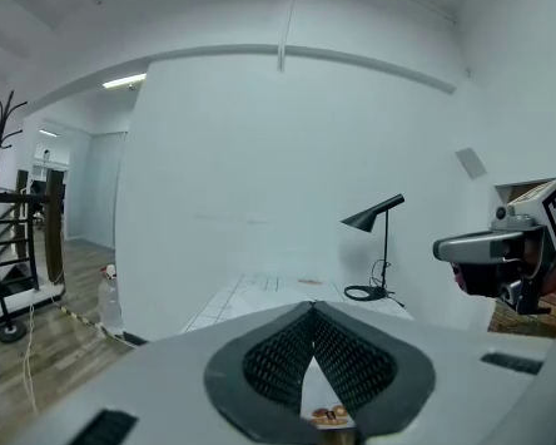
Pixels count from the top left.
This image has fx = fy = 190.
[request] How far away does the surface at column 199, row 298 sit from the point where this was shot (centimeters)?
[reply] 113.8 cm.
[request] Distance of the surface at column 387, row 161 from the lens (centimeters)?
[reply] Close to 95.9 cm.
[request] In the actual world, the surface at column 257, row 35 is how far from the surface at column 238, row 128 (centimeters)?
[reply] That's roughly 68.1 cm.
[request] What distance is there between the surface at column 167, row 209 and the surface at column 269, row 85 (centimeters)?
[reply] That's roughly 99.0 cm.
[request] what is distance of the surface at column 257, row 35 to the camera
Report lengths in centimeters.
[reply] About 92.6 cm from the camera.
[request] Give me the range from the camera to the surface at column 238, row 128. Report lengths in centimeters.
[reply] Somewhere near 104.0 cm.
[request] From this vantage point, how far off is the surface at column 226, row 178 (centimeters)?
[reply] Around 106.8 cm.
